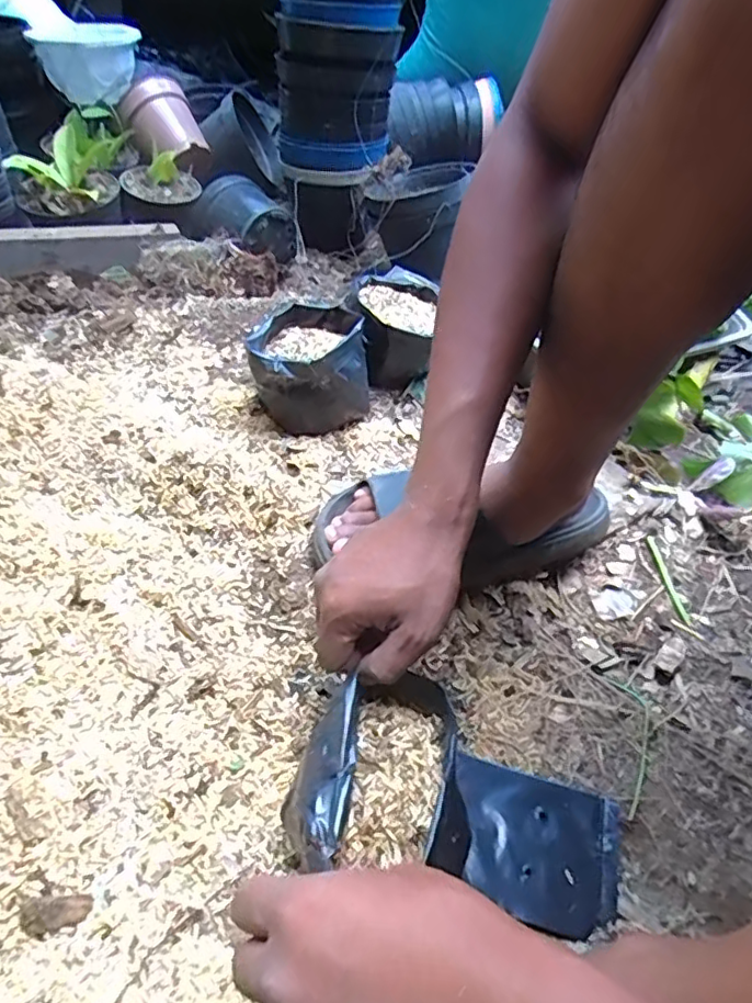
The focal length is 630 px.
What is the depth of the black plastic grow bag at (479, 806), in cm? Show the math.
Edge pixels: (301, 759), (620, 844)
Physical size ≈ 21.4 cm
Size in the image = sqrt((620 - 301)^2 + (844 - 759)^2) = 330 px
Depth = focal length * physical size / size in the image = 630 * 21.4 / 330 = 40.9 cm
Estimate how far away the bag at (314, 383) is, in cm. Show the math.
Edge pixels: (307, 303), (307, 436)
Physical size ≈ 13.6 cm
Size in the image = 436 - 303 = 133 px
Depth = focal length * physical size / size in the image = 630 * 13.6 / 133 = 64.4 cm
